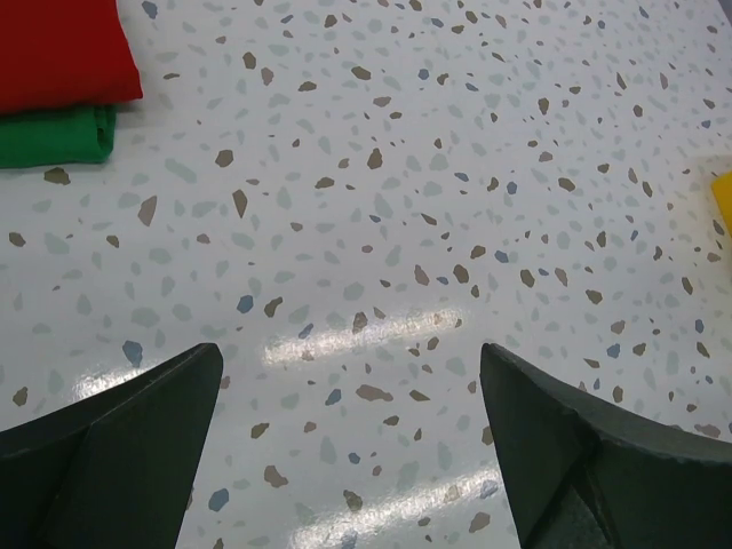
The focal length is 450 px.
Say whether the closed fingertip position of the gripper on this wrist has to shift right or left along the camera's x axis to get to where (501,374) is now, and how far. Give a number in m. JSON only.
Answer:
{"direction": "right", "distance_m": 0.044}

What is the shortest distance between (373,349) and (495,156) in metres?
0.250

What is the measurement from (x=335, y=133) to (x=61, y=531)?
1.321 feet

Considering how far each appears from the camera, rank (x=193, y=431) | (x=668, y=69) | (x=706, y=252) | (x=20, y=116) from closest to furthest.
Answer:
(x=193, y=431), (x=20, y=116), (x=706, y=252), (x=668, y=69)

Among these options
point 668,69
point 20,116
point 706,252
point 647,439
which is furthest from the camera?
point 668,69

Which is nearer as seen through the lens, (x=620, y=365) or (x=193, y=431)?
(x=193, y=431)

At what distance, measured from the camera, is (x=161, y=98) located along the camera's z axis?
396mm

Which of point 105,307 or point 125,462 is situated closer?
point 125,462

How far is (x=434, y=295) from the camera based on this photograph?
1.331 feet

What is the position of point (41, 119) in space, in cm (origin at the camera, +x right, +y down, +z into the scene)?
(-25.2, -12.1, 33.5)

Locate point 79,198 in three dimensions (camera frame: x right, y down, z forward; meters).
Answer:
(-0.235, -0.064, 0.352)

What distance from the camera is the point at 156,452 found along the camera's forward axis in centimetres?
10.2

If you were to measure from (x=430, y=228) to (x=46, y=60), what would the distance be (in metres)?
0.330

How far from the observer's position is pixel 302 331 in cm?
36.6

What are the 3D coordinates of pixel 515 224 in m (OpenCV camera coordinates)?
(0.144, -0.054, 0.452)

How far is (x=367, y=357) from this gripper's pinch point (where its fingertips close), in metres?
0.229

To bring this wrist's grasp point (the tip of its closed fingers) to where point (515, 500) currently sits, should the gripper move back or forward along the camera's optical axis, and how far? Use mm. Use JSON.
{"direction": "back", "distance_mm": 34}

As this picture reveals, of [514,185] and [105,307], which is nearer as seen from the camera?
[105,307]

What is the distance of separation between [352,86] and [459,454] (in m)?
0.364

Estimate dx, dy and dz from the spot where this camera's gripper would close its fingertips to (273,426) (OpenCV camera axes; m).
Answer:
(-0.068, 0.088, 0.191)

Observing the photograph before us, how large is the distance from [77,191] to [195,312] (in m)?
0.137

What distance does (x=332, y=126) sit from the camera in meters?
0.432

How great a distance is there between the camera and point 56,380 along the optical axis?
0.311m

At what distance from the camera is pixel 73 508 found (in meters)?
0.074

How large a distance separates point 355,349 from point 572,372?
0.689ft

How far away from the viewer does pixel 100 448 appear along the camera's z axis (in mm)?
81

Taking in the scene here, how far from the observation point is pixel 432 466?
360 mm
